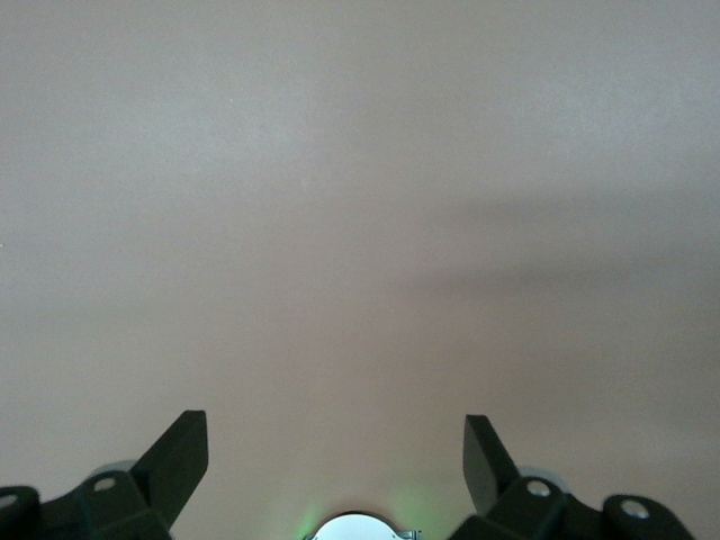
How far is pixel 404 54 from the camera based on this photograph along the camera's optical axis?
537mm

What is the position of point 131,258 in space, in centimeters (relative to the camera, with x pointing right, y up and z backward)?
(-32.4, 2.3, -60.5)

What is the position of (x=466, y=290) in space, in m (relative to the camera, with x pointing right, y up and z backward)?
(0.143, -0.022, -0.609)

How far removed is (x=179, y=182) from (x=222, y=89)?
0.134 meters

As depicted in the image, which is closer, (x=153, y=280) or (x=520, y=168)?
(x=520, y=168)

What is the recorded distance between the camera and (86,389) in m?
0.656

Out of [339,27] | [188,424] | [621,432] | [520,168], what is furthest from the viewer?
[621,432]

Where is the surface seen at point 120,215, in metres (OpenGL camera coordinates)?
(-0.331, 0.081, -0.591)

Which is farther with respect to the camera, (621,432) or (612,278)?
(621,432)

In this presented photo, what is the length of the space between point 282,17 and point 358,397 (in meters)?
0.521

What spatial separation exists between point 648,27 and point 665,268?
30.8 cm

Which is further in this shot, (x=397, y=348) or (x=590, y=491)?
(x=590, y=491)

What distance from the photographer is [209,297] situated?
617mm

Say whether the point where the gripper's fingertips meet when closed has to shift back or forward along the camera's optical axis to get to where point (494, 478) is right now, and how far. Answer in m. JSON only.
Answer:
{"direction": "back", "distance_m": 0.048}

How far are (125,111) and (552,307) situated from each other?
632 millimetres

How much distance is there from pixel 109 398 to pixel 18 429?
0.159 m

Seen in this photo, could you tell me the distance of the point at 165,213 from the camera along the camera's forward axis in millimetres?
589

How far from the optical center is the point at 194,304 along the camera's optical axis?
620mm

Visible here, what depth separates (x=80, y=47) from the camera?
0.541 metres

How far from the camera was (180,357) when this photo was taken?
0.641 metres

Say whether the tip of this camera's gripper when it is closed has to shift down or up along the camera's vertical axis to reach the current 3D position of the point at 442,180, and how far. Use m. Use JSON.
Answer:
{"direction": "up", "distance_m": 0.186}

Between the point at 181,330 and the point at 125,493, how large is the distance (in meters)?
0.570

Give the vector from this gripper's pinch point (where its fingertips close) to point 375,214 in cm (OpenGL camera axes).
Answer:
(2.6, 14.3, -42.1)

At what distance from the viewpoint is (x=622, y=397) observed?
0.644 m

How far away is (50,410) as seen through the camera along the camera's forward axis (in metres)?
0.665

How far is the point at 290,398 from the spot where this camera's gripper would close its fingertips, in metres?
0.515

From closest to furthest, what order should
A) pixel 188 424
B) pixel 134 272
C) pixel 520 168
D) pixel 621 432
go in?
pixel 188 424 → pixel 520 168 → pixel 134 272 → pixel 621 432
